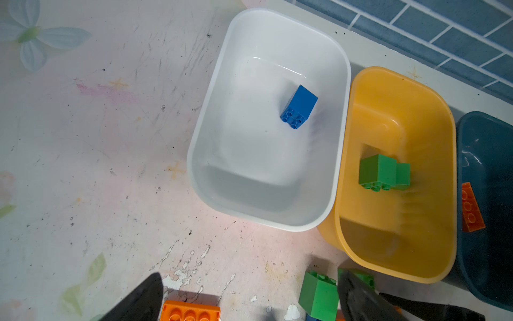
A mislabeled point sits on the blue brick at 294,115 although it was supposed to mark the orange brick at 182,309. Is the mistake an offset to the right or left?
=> Right
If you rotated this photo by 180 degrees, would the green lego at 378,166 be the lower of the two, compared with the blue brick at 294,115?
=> No
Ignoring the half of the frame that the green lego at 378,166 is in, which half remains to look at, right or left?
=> Left
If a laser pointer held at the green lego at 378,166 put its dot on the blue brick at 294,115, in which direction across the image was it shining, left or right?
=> Left
